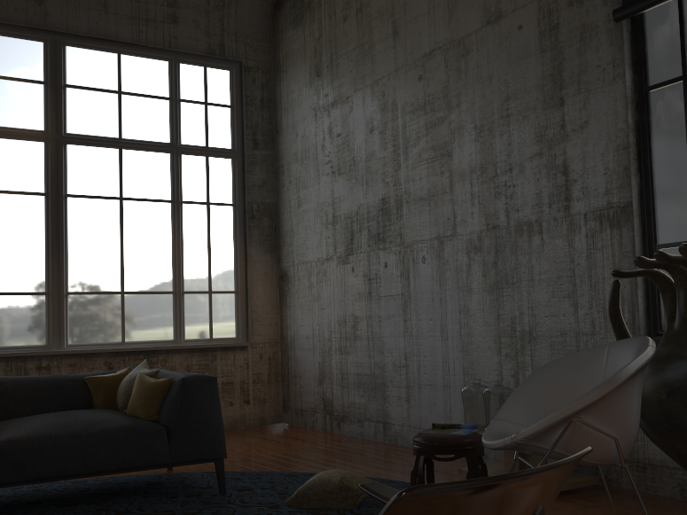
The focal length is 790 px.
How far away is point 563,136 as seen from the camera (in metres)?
5.62

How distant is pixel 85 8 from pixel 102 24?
0.75 ft

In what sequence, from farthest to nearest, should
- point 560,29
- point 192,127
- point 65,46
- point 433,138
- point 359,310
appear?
point 192,127 → point 65,46 → point 359,310 → point 433,138 → point 560,29

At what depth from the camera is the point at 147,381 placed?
5.40 metres

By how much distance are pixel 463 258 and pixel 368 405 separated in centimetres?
203

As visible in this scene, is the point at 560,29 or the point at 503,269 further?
the point at 503,269

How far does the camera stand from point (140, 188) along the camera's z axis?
346 inches

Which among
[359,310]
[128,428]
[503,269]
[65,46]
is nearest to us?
[128,428]

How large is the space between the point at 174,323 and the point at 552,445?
20.3 ft

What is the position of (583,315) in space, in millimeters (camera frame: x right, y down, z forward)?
(1668, 400, 5423)

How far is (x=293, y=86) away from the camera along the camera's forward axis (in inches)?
364

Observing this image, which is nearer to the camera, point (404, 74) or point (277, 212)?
point (404, 74)

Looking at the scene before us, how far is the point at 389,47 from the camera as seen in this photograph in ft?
24.7

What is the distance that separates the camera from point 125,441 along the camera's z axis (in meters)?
5.05

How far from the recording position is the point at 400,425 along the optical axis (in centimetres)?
728

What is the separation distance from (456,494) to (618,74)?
425 centimetres

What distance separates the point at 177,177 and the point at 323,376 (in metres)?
2.80

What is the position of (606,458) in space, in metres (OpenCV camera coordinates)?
(1.16, 0.88, 3.42)

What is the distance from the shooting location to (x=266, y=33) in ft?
31.9

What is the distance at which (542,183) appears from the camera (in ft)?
19.0

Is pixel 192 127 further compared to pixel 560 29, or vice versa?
pixel 192 127

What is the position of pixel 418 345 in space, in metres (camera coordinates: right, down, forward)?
(0.68, 0.79, 7.05)

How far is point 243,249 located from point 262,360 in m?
1.33
